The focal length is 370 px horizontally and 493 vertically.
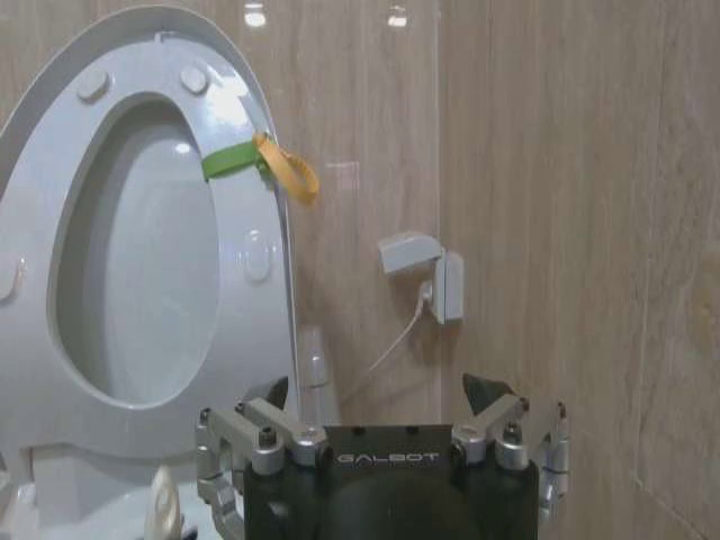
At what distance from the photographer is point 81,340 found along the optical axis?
0.47m

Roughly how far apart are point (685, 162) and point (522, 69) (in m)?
0.28

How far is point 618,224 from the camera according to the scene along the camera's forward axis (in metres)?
0.35

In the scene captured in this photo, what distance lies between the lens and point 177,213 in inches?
20.36

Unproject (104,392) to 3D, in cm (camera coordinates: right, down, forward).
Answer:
(-35.1, 11.8, 47.9)

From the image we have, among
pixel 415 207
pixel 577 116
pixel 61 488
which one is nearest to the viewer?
pixel 577 116

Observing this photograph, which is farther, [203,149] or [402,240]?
[402,240]

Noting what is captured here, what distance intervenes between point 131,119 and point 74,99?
0.229ft

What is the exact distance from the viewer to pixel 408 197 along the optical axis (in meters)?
0.83

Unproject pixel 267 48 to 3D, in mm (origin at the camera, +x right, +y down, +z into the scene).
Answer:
(-215, -370, 786)

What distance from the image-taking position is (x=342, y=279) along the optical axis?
0.84 meters

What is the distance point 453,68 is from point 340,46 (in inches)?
9.85

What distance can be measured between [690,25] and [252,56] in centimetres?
73.8

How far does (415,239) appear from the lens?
28.95 inches

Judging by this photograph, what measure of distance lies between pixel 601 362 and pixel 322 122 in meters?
0.64

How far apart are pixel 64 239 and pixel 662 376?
66.8 centimetres

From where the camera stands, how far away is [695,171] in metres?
0.28

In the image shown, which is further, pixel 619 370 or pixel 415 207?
pixel 415 207

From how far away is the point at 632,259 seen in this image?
13.30 inches

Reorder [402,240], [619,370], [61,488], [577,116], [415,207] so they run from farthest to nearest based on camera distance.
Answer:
[415,207]
[402,240]
[61,488]
[577,116]
[619,370]

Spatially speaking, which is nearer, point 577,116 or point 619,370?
point 619,370

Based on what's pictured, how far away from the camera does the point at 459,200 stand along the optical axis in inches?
29.63

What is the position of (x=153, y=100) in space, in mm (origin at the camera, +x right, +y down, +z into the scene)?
(-301, -186, 509)
